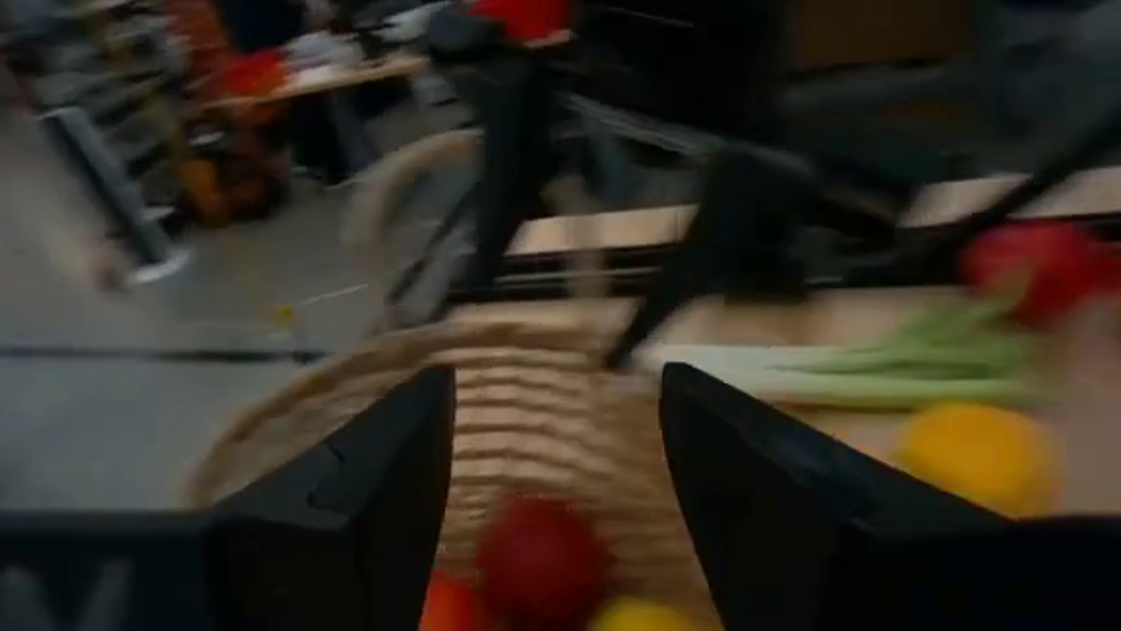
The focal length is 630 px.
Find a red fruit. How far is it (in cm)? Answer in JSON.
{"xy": [543, 560], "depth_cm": 34.2}
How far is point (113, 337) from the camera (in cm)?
298.5
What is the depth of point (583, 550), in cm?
34.7
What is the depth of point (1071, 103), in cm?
202.8
